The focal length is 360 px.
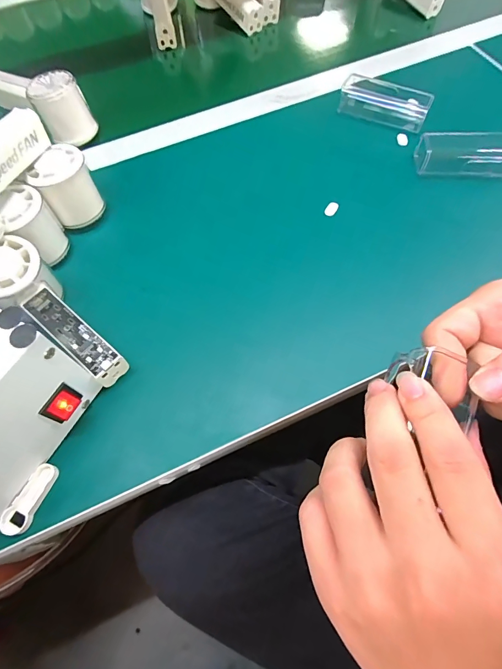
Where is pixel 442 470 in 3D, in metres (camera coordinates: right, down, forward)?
(0.070, 0.050, 0.132)

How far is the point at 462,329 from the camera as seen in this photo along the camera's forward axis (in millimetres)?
185

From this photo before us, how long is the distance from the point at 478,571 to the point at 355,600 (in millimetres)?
44

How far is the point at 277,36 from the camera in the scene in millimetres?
590

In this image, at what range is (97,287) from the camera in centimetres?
36.4

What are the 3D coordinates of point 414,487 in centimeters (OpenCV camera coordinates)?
(6.1, 5.7, 13.3)

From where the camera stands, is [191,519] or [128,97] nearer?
[191,519]

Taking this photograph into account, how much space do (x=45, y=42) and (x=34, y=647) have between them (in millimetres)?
1308

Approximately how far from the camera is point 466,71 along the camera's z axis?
0.492 metres

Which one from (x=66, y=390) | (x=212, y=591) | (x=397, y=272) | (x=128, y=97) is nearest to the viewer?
(x=66, y=390)

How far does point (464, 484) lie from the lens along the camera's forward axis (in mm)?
128

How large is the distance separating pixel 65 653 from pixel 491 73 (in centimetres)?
133.6

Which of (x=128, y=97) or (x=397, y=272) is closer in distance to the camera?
(x=397, y=272)

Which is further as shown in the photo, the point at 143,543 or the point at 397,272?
the point at 397,272

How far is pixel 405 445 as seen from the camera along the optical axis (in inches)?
5.72

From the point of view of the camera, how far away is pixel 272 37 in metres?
0.586

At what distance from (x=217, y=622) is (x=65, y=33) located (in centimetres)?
107.6

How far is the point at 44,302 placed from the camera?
29.2cm

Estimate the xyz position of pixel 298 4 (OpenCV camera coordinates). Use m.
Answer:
(0.084, -0.595, 0.674)

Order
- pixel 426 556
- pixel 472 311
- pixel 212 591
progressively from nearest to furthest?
1. pixel 426 556
2. pixel 472 311
3. pixel 212 591

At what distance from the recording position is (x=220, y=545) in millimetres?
322

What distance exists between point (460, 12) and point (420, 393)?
1513mm

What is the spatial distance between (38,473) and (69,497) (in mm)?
30
